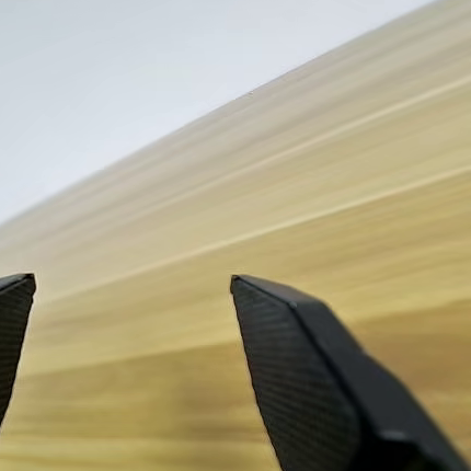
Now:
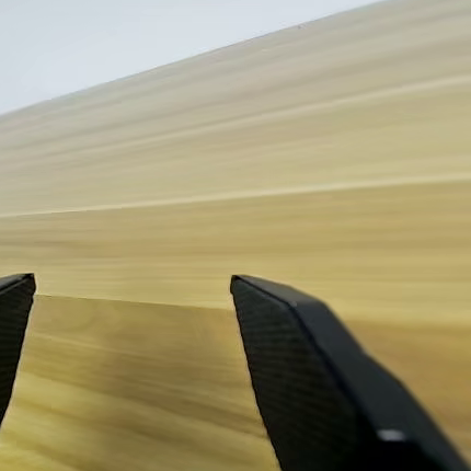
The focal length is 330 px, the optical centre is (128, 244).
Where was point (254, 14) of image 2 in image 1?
[226, 74]
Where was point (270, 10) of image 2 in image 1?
[239, 67]
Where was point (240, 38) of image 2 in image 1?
[219, 96]
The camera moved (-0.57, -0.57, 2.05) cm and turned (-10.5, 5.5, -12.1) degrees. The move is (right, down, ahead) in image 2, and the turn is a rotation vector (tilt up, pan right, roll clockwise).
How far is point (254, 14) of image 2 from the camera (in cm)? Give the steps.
Match in image 1: (226, 74)
Lens distortion: small
Without the rotation = (226, 74) rotated by (10.5, -5.5, 12.1) degrees = (244, 20)
Parallax in x = 244 - 254 = -10 px
Pixels from centre = 244 - 128 = 116 px
Depth = (focal length × move right - pixels from centre × move ahead) / parallax = (330 × (-0.57) - 116 × 2.05) / (-10) = (-188.1 - 237.8) / (-10) = -425.9 / (-10) = 42.6 cm
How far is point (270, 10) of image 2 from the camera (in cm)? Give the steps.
Match in image 1: (239, 67)
Lens distortion: small
Without the rotation = (239, 67) rotated by (10.5, -5.5, 12.1) degrees = (259, 16)
Parallax in x = 259 - 270 = -11 px
Pixels from centre = 259 - 128 = 131 px
Depth = (focal length × move right - pixels from centre × move ahead) / parallax = (330 × (-0.57) - 131 × 2.05) / (-11) = (-188.1 - 268.55) / (-11) = -456.65 / (-11) = 41.5 cm
